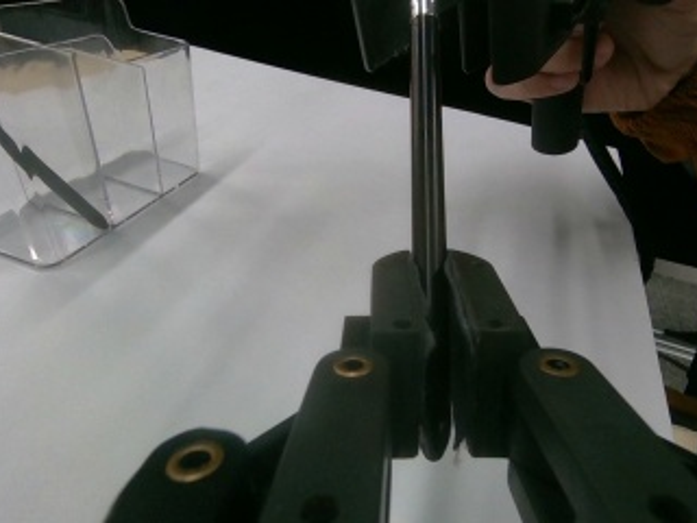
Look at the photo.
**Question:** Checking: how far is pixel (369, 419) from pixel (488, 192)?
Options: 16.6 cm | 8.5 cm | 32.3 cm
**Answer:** 32.3 cm

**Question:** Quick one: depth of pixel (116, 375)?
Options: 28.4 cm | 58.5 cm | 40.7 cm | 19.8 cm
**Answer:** 19.8 cm

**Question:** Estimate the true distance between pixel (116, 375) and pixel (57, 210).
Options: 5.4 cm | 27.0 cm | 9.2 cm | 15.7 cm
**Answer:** 9.2 cm

